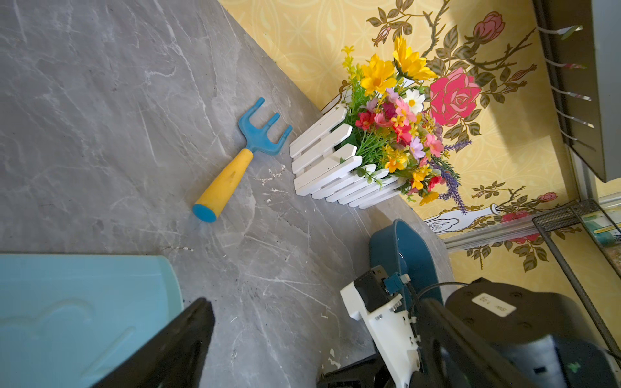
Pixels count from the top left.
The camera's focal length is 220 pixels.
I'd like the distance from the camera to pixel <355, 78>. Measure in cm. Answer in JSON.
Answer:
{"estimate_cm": 23}
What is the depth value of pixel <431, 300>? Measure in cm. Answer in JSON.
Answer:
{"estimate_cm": 9}
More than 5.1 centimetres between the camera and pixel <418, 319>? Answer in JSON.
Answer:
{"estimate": true}
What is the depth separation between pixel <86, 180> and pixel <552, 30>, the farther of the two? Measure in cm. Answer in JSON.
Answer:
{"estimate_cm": 15}
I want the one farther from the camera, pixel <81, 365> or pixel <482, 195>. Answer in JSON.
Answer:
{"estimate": "pixel <482, 195>"}
